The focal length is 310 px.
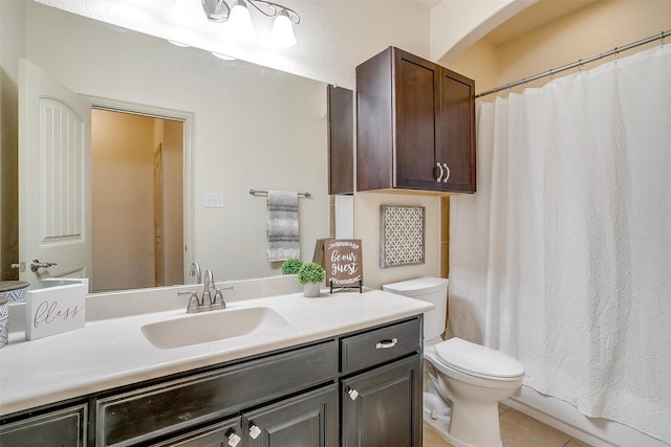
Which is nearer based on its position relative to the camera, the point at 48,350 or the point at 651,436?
the point at 48,350

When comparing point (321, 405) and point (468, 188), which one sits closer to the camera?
point (321, 405)

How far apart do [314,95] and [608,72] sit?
1.55m

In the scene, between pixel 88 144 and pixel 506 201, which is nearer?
pixel 88 144

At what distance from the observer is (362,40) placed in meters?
1.83

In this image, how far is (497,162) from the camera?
2.03m

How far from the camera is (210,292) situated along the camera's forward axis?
1.32m

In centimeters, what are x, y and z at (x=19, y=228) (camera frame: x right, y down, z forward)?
(-109, 2, 107)

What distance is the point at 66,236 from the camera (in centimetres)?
115

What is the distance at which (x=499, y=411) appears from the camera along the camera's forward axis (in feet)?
6.68

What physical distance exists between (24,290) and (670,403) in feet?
9.06

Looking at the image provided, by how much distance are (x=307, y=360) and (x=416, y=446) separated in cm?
75

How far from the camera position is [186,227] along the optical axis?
138cm

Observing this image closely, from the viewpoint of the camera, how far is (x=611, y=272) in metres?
1.60

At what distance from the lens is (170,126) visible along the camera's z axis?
4.36 ft

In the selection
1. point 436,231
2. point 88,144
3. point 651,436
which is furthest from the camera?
point 436,231

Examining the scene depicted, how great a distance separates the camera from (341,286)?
158 centimetres

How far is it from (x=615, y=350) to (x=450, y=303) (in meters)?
0.94

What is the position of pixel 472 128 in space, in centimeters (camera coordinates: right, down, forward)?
(87, -61, 197)

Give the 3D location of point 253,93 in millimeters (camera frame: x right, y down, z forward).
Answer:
(-406, -641, 1524)

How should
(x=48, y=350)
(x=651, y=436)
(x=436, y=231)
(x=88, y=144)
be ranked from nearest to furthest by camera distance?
(x=48, y=350) < (x=88, y=144) < (x=651, y=436) < (x=436, y=231)

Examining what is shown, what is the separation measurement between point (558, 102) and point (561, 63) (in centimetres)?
84

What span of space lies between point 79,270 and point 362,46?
180 centimetres
